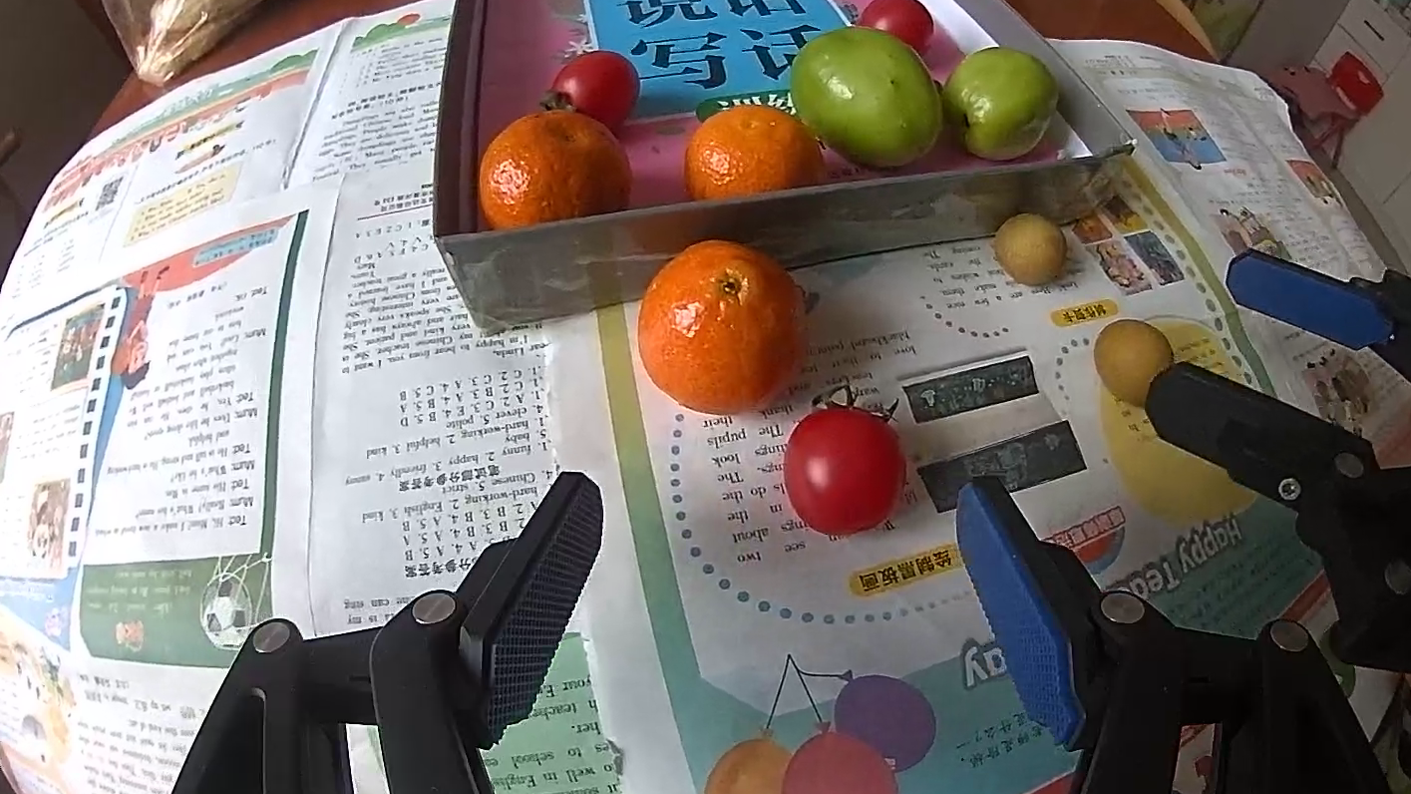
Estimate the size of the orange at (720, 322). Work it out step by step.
Actual size ≈ 4.0 cm
Endpoints: (720, 240), (720, 413)
Size in pixels = 413 - 240 = 173 px
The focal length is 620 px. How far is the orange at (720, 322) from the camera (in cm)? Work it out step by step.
Distance from the camera = focal length · actual size / size in pixels = 620 · 4.0 / 173 = 14.3 cm
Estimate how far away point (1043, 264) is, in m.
0.188
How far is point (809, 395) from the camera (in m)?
0.166
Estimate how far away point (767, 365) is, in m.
0.137
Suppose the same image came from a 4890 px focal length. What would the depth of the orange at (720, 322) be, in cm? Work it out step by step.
Distance from the camera = focal length · actual size / size in pixels = 4890 · 4.0 / 173 = 113.1 cm
